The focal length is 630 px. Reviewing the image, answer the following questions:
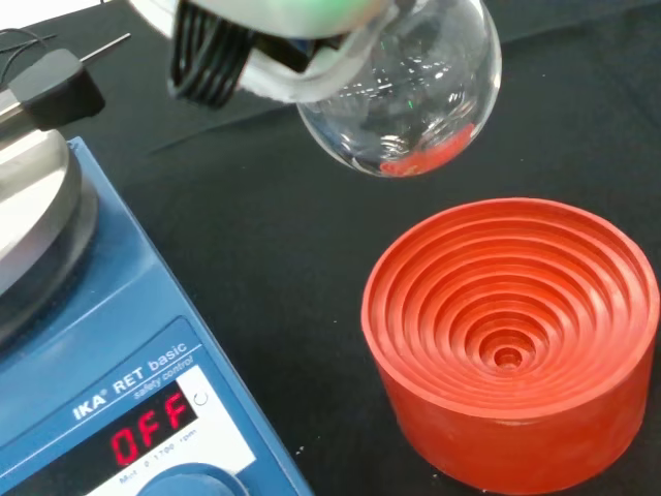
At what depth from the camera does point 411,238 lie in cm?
24.2

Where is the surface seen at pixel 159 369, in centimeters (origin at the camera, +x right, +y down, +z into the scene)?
(-6.1, 4.2, 22.2)

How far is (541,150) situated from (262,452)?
22.3 cm

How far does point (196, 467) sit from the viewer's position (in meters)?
0.197

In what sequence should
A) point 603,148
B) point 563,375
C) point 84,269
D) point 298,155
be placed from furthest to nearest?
point 298,155, point 603,148, point 84,269, point 563,375

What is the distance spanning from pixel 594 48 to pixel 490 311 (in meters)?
0.229

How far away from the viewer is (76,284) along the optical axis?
10.19 inches

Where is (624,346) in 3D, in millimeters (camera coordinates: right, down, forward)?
(89, 30, 194)

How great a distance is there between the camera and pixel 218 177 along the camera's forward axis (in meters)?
0.398

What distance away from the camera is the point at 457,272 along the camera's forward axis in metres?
0.245

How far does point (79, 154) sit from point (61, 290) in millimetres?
102

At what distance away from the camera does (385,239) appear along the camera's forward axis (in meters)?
0.319

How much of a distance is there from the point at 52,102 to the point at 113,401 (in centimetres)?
12.5

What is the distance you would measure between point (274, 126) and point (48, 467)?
26.9 cm

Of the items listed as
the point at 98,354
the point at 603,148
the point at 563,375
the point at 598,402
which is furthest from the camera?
the point at 603,148

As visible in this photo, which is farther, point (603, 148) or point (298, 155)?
point (298, 155)

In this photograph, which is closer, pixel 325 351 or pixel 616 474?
pixel 616 474

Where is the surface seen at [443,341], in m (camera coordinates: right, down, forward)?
(0.041, 0.034, 0.235)

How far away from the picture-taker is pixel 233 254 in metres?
0.341

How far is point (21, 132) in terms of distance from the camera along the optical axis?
267mm

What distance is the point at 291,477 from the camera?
0.639 feet

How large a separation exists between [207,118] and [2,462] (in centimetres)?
29.3
